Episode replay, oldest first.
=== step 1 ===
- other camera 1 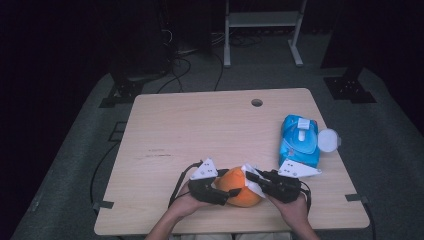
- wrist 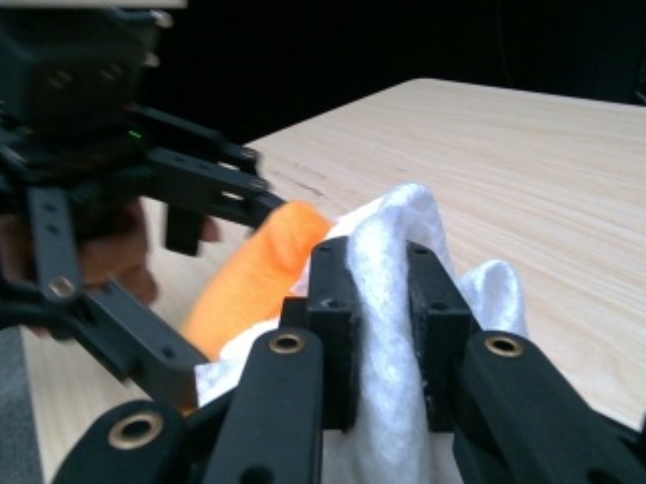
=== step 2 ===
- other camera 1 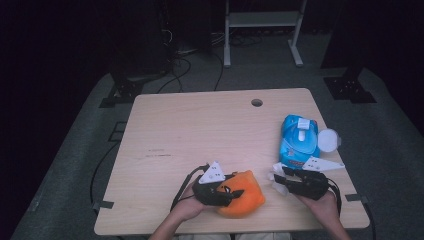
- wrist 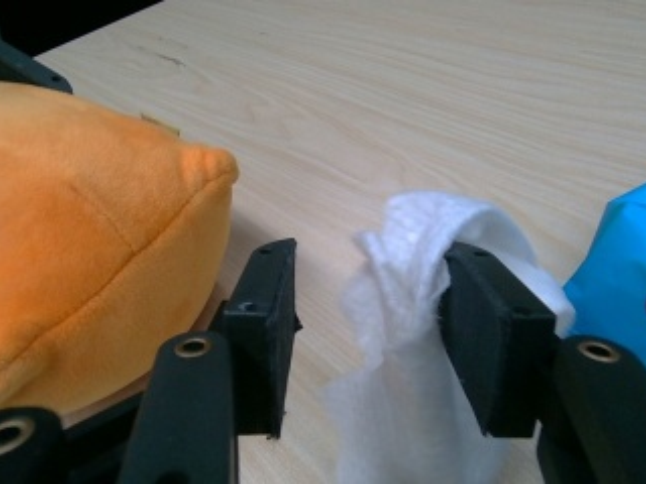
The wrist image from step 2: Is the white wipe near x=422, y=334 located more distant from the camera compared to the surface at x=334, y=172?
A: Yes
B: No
B
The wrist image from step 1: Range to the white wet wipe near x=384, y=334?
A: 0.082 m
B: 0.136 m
A
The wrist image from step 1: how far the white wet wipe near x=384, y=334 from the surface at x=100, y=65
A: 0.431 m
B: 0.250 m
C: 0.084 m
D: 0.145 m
D
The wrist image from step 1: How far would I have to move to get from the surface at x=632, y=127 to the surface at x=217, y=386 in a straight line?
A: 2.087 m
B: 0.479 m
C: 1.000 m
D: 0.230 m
B
